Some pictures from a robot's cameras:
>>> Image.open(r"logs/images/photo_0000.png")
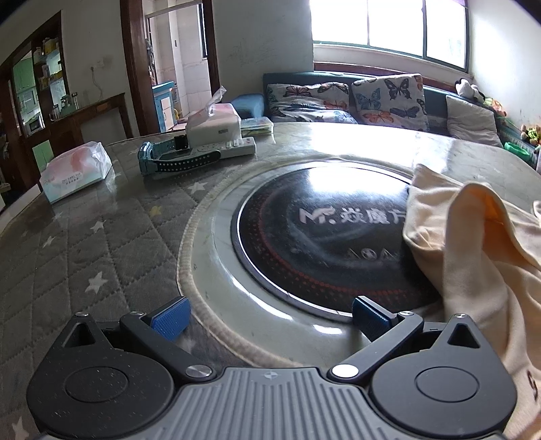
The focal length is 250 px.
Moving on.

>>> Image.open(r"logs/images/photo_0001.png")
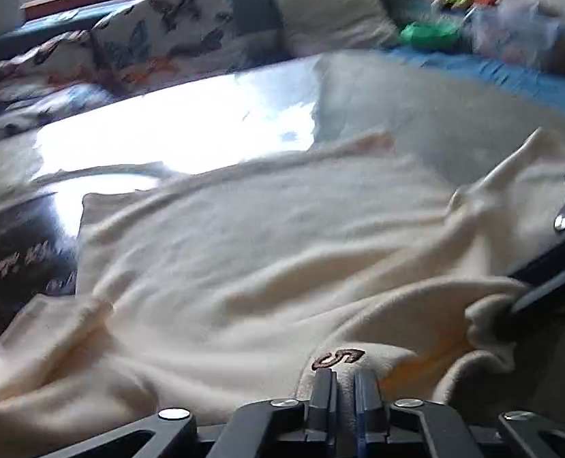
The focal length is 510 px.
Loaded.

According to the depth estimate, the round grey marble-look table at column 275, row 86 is 71.3 cm from the camera.
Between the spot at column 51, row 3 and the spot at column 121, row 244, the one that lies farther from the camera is the spot at column 51, row 3.
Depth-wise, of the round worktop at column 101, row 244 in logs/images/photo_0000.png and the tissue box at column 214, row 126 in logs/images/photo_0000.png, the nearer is the round worktop.
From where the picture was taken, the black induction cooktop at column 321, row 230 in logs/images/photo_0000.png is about 22.1 cm away.
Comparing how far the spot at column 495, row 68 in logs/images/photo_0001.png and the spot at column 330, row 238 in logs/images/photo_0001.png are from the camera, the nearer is the spot at column 330, row 238 in logs/images/photo_0001.png.
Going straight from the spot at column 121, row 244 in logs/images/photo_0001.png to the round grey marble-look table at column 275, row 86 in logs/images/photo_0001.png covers 43.6 cm.
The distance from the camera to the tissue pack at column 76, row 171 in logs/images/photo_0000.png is 31.5 cm.
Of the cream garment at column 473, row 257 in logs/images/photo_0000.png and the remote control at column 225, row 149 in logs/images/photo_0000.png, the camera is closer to the cream garment.
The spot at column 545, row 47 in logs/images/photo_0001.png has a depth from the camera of 181.9 cm.
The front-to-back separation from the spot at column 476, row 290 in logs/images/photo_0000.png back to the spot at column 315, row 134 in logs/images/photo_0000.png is 31.2 cm.
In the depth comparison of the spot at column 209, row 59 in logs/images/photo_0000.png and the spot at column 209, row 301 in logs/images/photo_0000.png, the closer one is the spot at column 209, row 301 in logs/images/photo_0000.png.
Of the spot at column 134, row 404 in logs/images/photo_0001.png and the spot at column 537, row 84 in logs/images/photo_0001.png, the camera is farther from the spot at column 537, row 84 in logs/images/photo_0001.png.
